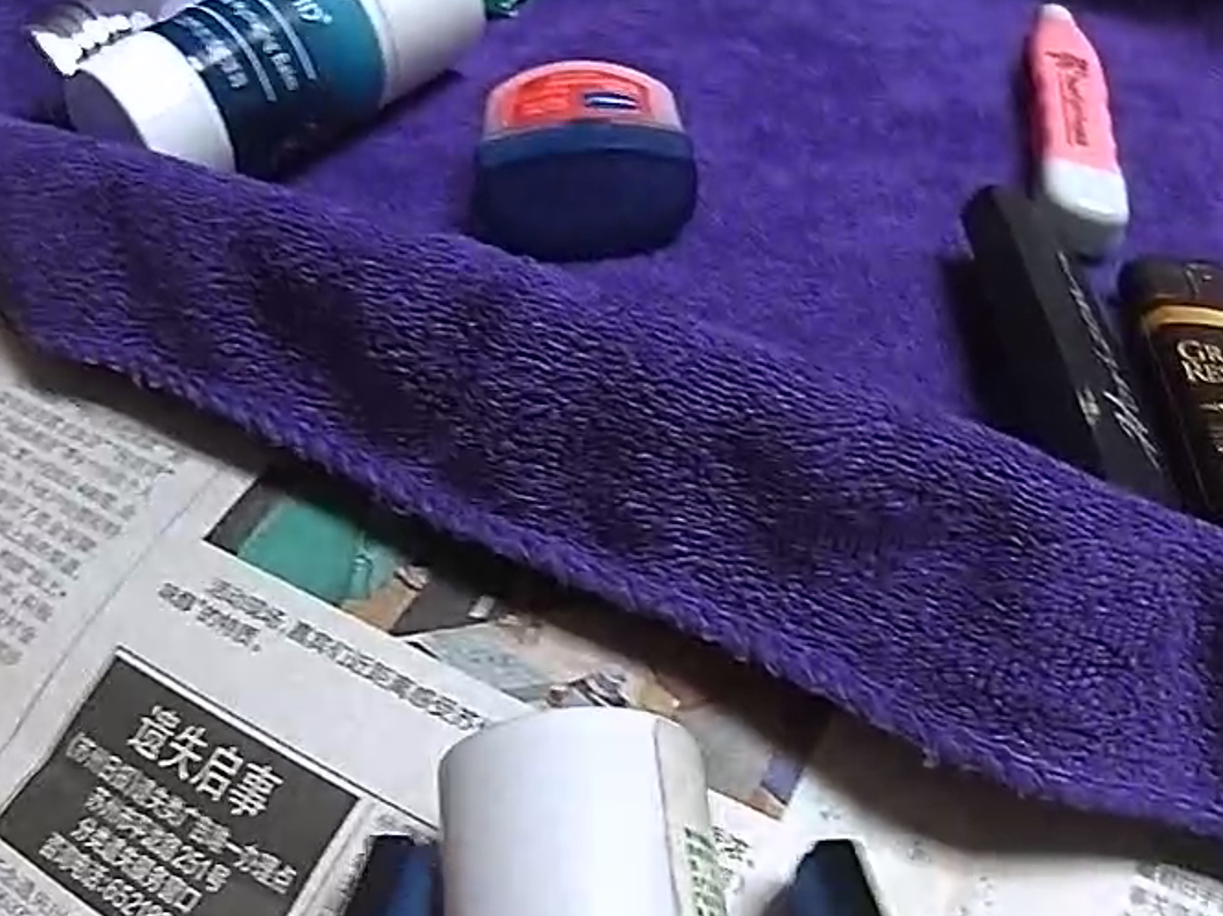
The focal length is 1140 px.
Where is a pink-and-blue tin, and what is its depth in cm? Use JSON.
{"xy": [587, 160], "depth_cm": 16.6}
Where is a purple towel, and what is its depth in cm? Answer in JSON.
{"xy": [777, 400], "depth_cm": 12.0}
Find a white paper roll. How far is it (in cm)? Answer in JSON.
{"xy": [583, 896], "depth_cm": 10.0}
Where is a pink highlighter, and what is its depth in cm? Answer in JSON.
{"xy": [1074, 133], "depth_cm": 18.6}
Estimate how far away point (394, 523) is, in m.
0.155
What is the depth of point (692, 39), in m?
0.219
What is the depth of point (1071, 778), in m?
0.118
